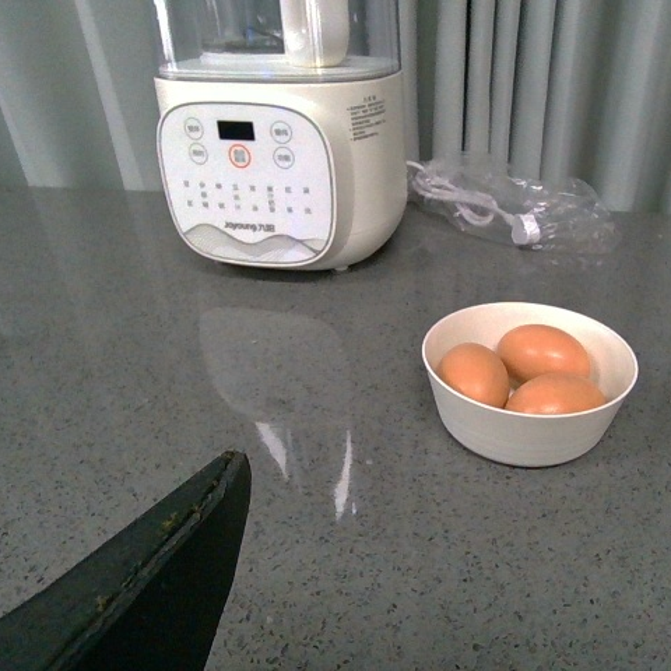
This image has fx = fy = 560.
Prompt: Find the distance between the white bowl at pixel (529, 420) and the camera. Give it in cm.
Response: 26.8cm

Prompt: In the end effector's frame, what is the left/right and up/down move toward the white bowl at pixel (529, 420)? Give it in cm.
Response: 4.4cm right, 9.7cm down

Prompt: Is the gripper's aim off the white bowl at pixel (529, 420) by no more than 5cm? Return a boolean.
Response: false

